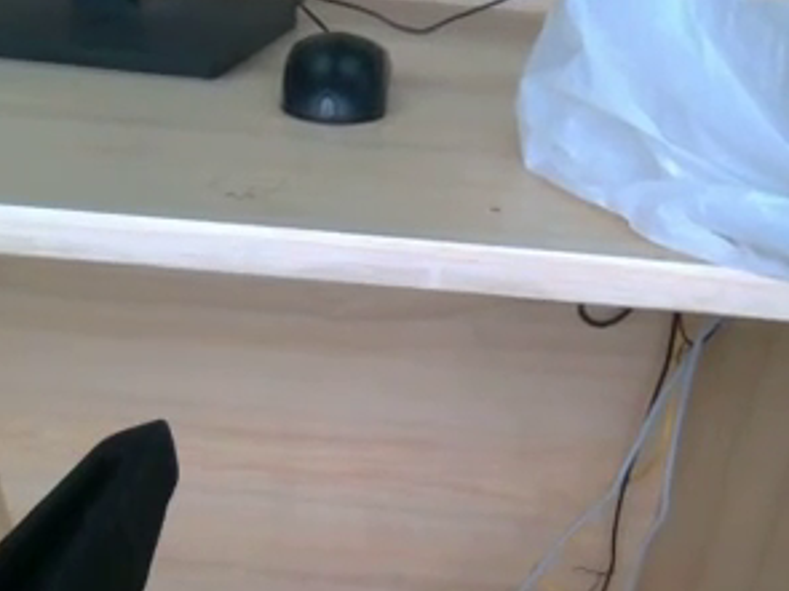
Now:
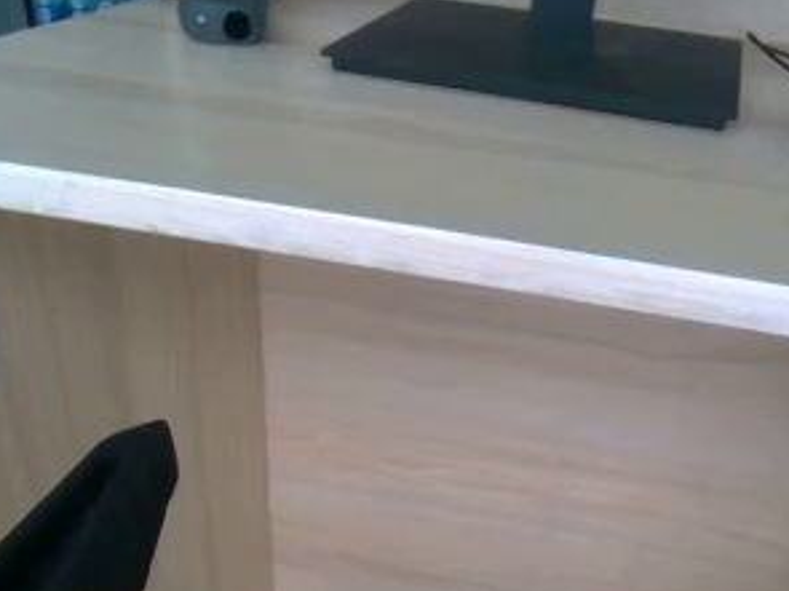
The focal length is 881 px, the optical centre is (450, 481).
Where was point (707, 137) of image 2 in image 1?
[196, 85]
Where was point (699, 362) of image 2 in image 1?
[384, 321]
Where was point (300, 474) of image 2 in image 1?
[32, 469]
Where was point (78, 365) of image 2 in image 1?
out of view
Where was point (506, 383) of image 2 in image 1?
[207, 358]
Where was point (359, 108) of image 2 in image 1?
out of view
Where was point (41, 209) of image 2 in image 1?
out of view
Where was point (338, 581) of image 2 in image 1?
hidden
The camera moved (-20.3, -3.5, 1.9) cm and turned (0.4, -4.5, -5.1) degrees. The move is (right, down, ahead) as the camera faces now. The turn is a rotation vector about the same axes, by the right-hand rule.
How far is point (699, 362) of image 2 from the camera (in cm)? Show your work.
In image 1: (384, 321)
Lens distortion: small
With the camera's turn undone = (384, 321) rotated by (-0.4, 4.5, 5.1) degrees = (467, 326)
Shift in x = 467 - 699 = -232 px
Pixels from centre = 467 - 450 = 17 px
Depth = (focal length * move right - pixels from centre * move ahead) / shift = (881 * (-20.3) - 17 * 1.9) / (-232) = (-17884.3 - 32.3) / (-232) = -17916.6 / (-232) = 77.2 cm
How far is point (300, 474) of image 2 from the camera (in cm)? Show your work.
In image 1: (32, 469)
Lens distortion: small
With the camera's turn undone = (32, 469) rotated by (-0.4, 4.5, 5.1) degrees = (116, 443)
Shift in x = 116 - 300 = -184 px
Pixels from centre = 116 - 450 = -334 px
Depth = (focal length * move right - pixels from centre * move ahead) / shift = (881 * (-20.3) - (-334) * 1.9) / (-184) = (-17884.3 - (-634.6)) / (-184) = -17249.7 / (-184) = 93.7 cm
